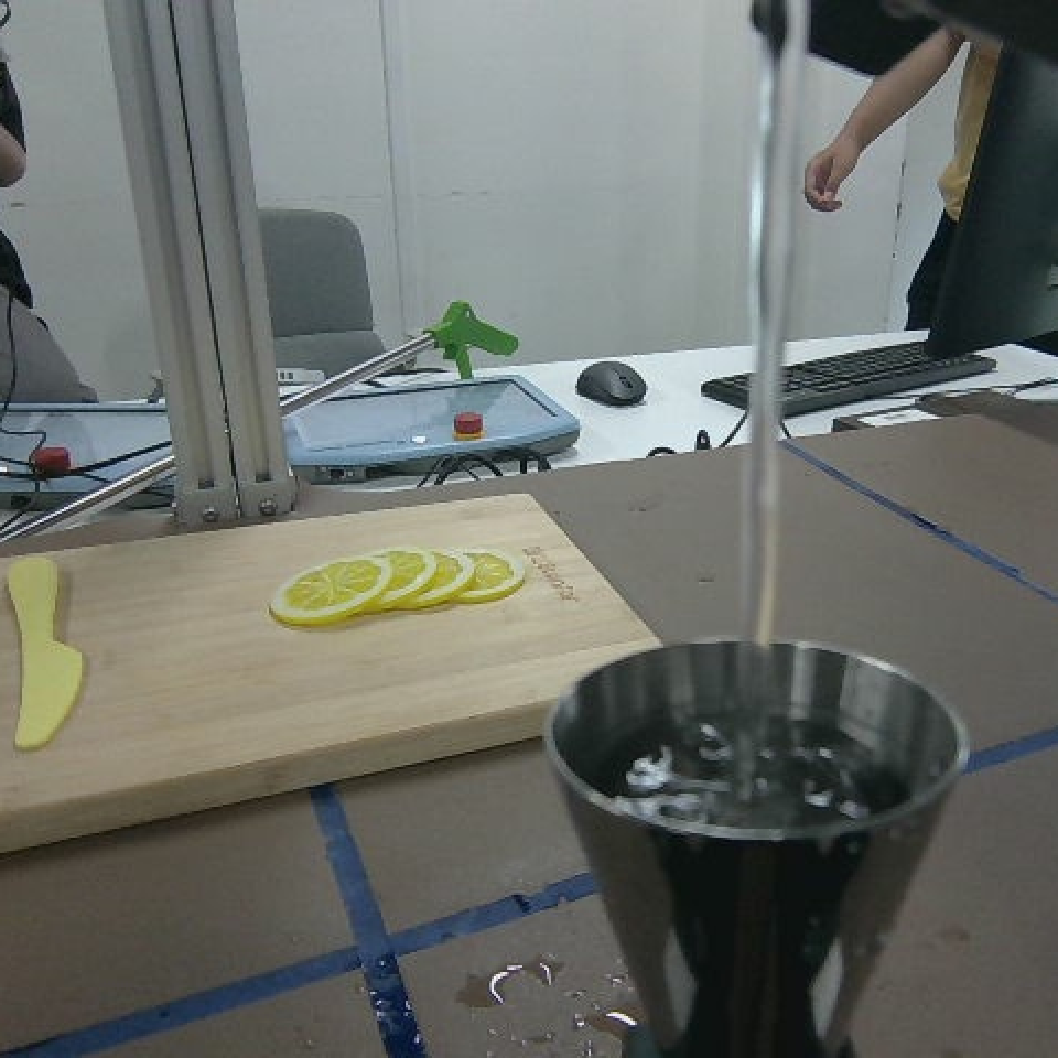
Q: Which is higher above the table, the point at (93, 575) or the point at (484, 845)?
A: point at (93, 575)
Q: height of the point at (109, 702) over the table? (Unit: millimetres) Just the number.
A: 19
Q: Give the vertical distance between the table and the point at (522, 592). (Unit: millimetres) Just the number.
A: 18
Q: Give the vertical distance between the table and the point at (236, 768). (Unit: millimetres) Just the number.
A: 17
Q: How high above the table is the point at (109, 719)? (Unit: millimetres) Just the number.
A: 19
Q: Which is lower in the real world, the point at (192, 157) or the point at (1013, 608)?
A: point at (1013, 608)
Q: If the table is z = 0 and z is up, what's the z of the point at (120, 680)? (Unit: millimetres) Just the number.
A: 19
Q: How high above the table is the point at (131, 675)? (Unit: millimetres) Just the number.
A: 19
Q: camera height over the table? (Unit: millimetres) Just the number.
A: 251
